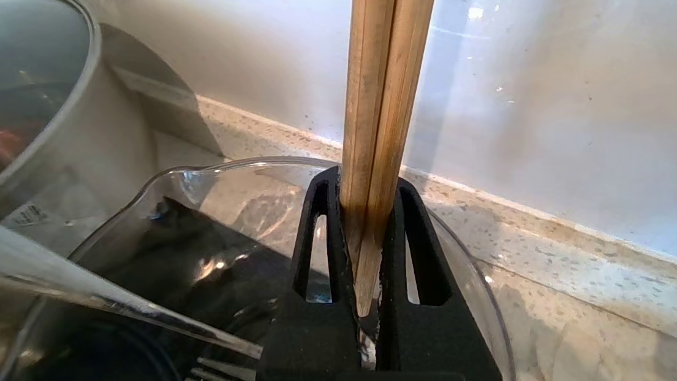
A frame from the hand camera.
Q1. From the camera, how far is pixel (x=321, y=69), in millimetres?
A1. ~247 mm.

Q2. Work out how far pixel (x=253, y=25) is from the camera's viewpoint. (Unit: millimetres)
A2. ~245 mm.

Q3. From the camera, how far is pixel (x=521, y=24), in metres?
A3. ~0.178 m.

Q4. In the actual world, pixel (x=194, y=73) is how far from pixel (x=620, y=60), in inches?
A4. ~10.4 in.

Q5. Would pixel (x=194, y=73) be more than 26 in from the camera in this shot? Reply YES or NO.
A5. NO.

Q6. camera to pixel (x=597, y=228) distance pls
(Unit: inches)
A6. ~8.9 in.

